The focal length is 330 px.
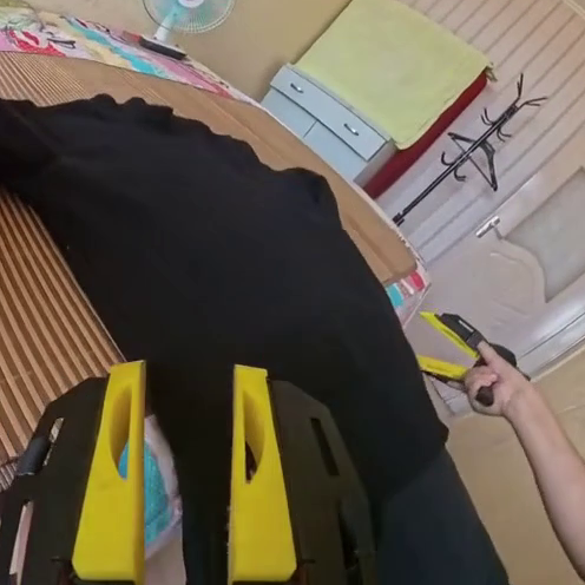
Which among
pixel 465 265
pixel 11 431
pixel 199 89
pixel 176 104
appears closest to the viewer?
pixel 11 431

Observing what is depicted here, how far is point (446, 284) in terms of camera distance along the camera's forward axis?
2489 mm

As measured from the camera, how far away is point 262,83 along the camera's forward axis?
228.7cm

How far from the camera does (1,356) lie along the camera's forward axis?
0.144 meters

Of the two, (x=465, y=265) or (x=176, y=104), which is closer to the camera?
(x=176, y=104)

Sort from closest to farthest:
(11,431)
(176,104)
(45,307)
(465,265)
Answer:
1. (11,431)
2. (45,307)
3. (176,104)
4. (465,265)

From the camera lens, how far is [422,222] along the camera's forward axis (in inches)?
98.69

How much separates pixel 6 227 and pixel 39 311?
103 mm

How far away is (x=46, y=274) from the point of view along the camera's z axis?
0.210m

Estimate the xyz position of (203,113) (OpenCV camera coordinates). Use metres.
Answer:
(-0.201, -0.482, 0.819)

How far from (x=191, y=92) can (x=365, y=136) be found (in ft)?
4.674

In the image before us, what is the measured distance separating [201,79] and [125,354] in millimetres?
1327

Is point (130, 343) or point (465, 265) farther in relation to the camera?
point (465, 265)

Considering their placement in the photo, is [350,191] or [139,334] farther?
[350,191]

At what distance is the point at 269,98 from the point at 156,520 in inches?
104.76

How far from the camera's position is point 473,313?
2433 millimetres

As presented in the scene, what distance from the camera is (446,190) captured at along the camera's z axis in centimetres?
235.6

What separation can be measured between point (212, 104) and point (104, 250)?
0.906 metres

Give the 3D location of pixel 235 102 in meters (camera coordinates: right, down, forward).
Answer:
(-0.165, -0.717, 1.164)

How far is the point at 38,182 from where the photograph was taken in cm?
25.2

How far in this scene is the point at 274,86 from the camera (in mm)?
2269

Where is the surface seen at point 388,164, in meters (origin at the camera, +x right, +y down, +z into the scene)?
(0.678, -0.872, 2.248)

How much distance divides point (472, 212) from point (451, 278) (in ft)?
1.657
